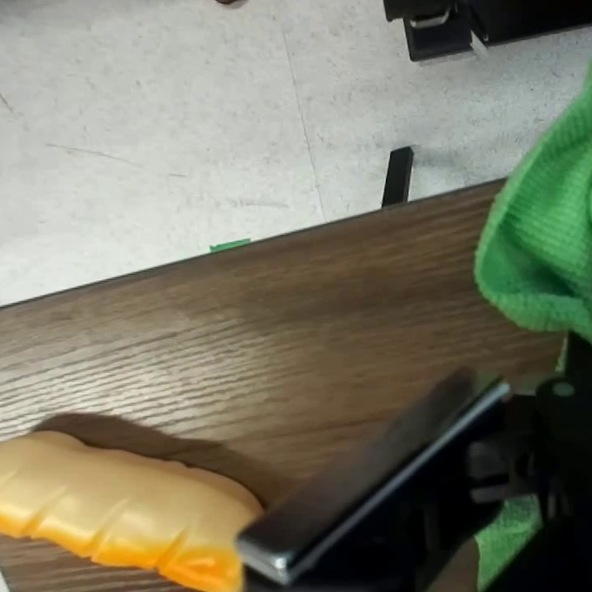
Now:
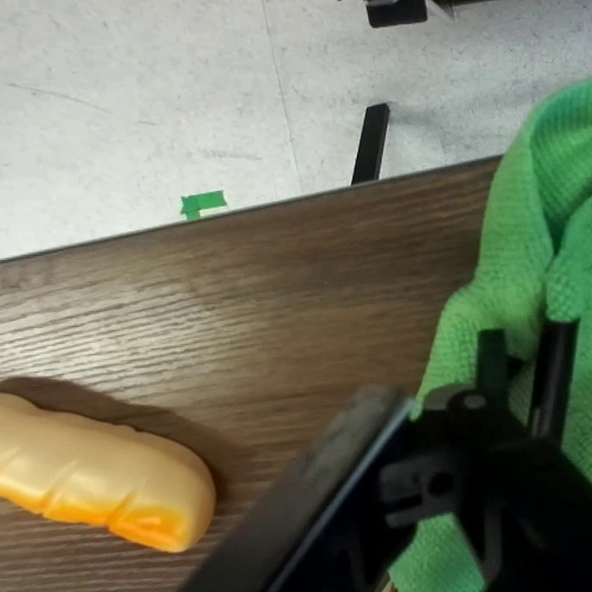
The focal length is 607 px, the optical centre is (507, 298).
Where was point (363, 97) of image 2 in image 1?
[386, 141]
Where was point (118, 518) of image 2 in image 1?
[170, 560]
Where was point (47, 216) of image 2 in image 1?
[80, 270]
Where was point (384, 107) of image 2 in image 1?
[408, 150]
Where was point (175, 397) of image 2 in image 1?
[227, 429]
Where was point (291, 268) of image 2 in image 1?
[349, 288]
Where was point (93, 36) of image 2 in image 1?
[127, 94]
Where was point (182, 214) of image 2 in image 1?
hidden
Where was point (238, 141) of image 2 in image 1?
[266, 190]
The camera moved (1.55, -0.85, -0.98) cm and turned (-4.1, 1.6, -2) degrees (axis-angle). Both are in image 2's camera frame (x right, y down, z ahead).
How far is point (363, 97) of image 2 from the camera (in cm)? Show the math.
Match in image 1: (386, 141)
Lens distortion: small
Corrected for the turn = (386, 141) rotated by (4.1, -1.6, 2) degrees = (372, 88)
Parallax in x = 372 - 363 = 9 px, too small to triangulate
Depth by eye ~ 87.0 cm
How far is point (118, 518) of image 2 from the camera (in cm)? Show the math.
Match in image 1: (170, 560)
Lens distortion: small
Corrected for the turn = (170, 560) rotated by (4.1, -1.6, 2) degrees = (149, 502)
Parallax in x = 149 - 118 = 31 px
Pixels from centre = 149 - 507 = -358 px
Depth = (focal length * move right - pixels from centre * move ahead) / parallax = (607 * 1.55 - (-358) * (-0.98)) / 31 = (940.85 - 350.84) / 31 = 590.01 / 31 = 19.0 cm
